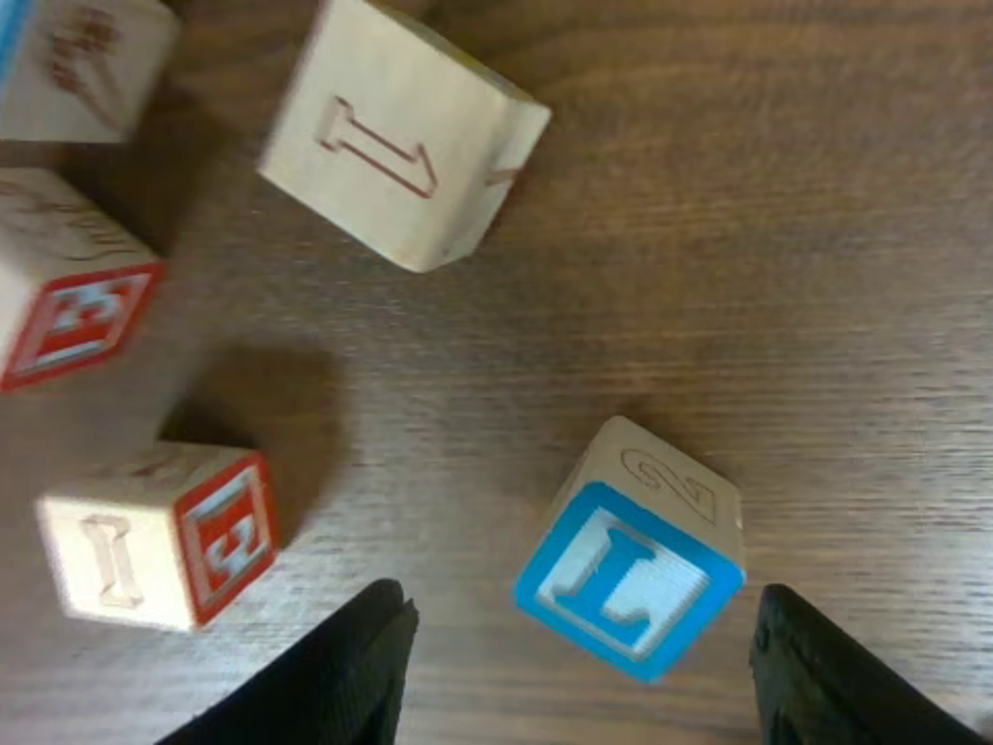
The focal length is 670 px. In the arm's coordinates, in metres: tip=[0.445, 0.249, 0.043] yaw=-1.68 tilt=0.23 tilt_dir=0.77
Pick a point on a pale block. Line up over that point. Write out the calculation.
Pale block: pixel (406, 135)
Where the gripper would land: (594, 555)
Error right in the picture ≈ -0.028 m
Error up in the picture ≈ 0.065 m
Picture right, in the arm's axes = (cos(yaw), sin(yaw)) = (cos(-1.68), sin(-1.68)) = (-0.109, -0.994)
Picture up, in the arm's axes = (-sin(yaw), cos(yaw)) = (0.994, -0.109)
Move = error right × picture right + error up × picture up = -0.028 × (-0.109, -0.994) + 0.065 × (0.994, -0.109) = (0.068, 0.021) m
Goal = tip + move = (0.445, 0.249) + (0.068, 0.021) = (0.513, 0.270) m
Length of the move = √(0.068² + 0.021²) = 0.071 m
Lined up to begin with (within 0.02 m)? 0.071 ≥ 0.02, so no
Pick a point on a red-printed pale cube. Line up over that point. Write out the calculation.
Red-printed pale cube: pixel (38, 276)
Where the gripper would land: (594, 555)
Error right in the picture ≈ -0.101 m
Error up in the picture ≈ 0.042 m
Picture right, in the arm's axes = (cos(yaw), sin(yaw)) = (cos(-1.68), sin(-1.68)) = (-0.109, -0.994)
Picture up, in the arm's axes = (-sin(yaw), cos(yaw)) = (0.994, -0.109)
Move = error right × picture right + error up × picture up = -0.101 × (-0.109, -0.994) + 0.042 × (0.994, -0.109) = (0.053, 0.096) m
Goal = tip + move = (0.445, 0.249) + (0.053, 0.096) = (0.498, 0.345) m
Length of the move = √(0.053² + 0.096²) = 0.110 m
Lined up to begin with (within 0.02 m)? 0.110 ≥ 0.02, so no
